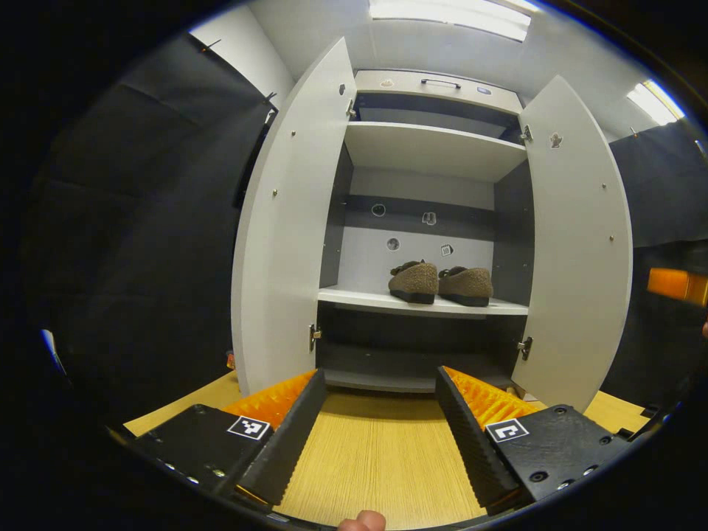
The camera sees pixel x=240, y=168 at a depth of 0.909 metres.
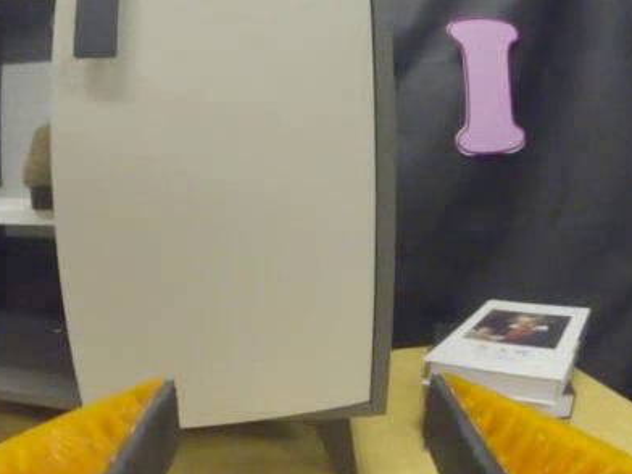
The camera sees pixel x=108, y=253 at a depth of 0.376 metres.
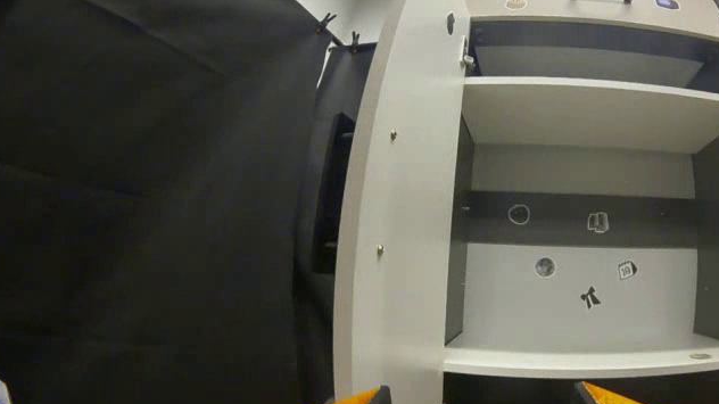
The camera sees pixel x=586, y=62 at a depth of 0.547 metres.
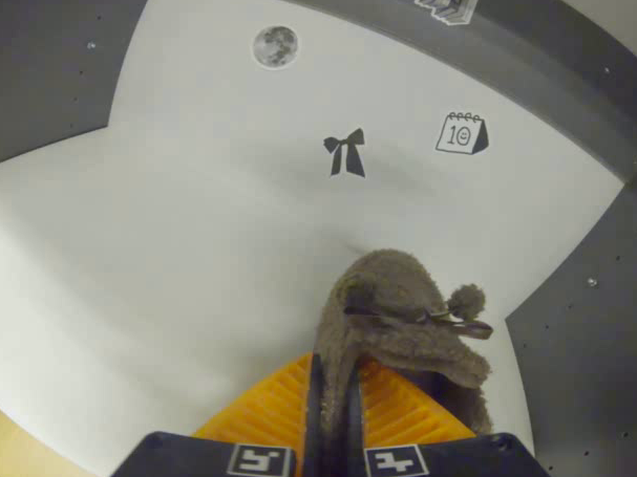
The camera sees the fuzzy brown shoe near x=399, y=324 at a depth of 0.129 metres.
